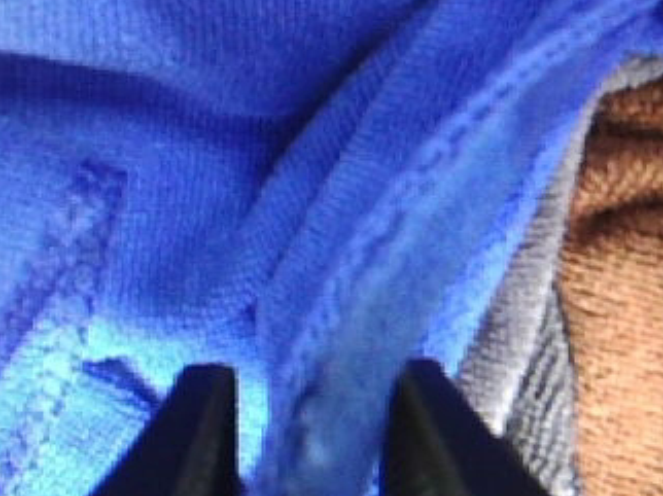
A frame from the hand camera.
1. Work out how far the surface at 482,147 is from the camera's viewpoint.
10.3 cm
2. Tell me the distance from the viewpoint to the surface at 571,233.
14.5 cm
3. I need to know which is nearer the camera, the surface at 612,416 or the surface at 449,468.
the surface at 449,468
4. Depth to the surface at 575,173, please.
14.3 cm
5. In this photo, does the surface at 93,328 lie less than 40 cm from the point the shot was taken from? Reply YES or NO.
YES
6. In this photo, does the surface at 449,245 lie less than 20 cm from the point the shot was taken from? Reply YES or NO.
YES
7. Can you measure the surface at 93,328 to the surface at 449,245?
5.8 cm
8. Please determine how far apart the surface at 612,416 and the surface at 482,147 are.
6.0 cm
